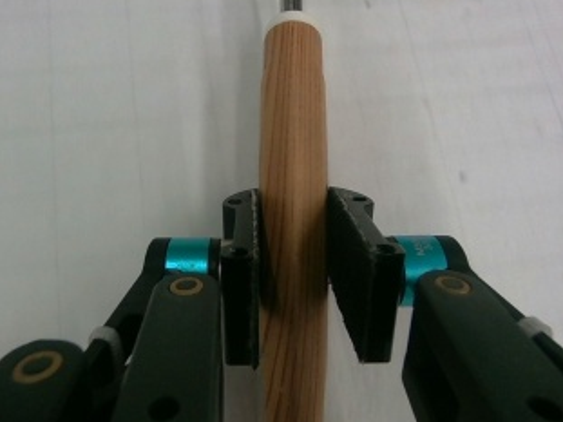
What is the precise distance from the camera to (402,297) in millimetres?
74

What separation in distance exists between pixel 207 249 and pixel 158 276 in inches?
0.40

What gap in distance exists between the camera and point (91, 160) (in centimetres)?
10.8

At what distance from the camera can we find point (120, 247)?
0.10 metres

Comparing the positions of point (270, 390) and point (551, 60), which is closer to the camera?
point (270, 390)

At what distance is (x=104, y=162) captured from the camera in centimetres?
10.8

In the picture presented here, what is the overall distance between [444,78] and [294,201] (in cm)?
8.6

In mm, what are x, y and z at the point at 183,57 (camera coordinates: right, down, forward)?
(-31, -48, 120)

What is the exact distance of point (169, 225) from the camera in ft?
0.35

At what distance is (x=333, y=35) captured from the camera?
132mm

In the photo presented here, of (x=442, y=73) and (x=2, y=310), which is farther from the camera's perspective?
(x=442, y=73)

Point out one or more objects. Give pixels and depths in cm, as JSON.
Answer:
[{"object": "wooden handle", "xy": [292, 127], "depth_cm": 8.6}]

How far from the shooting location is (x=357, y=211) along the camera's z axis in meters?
0.08

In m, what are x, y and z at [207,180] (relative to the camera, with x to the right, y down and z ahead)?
(-0.022, -0.009, 0.113)

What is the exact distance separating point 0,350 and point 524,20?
198 mm

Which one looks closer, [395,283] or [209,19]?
[395,283]

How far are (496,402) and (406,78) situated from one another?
0.367 feet

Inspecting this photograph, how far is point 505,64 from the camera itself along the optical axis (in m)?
0.14
